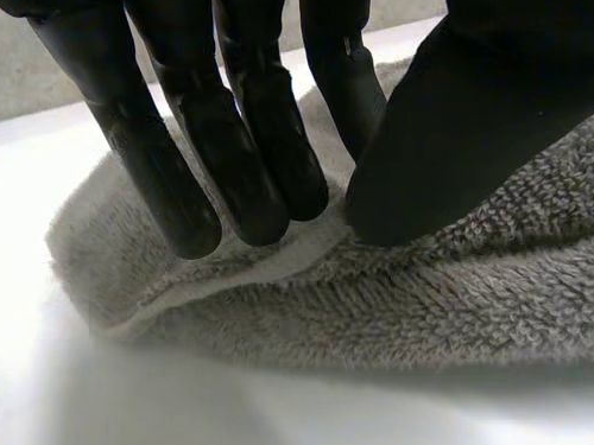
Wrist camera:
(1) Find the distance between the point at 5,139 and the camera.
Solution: 49.5 cm
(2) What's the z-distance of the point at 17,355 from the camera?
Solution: 22.5 cm
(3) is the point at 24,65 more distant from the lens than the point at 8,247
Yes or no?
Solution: Yes
